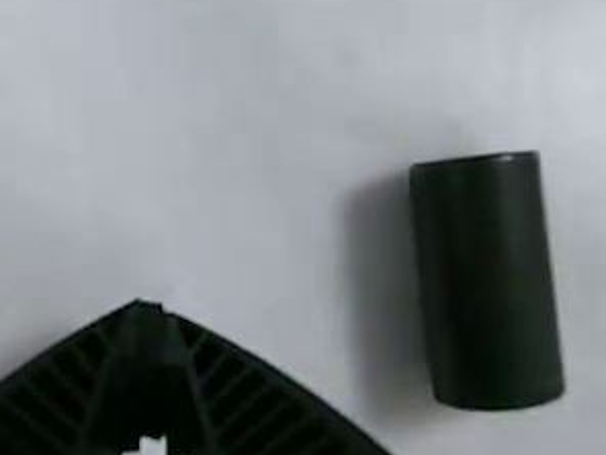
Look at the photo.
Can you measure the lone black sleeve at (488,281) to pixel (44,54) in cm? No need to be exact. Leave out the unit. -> 7
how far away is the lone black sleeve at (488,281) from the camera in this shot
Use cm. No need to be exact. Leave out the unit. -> 13
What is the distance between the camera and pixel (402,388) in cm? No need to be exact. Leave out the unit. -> 14
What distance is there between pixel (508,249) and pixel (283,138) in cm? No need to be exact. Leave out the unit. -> 4
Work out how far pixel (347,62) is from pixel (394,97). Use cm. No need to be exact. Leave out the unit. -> 1
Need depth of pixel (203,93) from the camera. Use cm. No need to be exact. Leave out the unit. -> 14
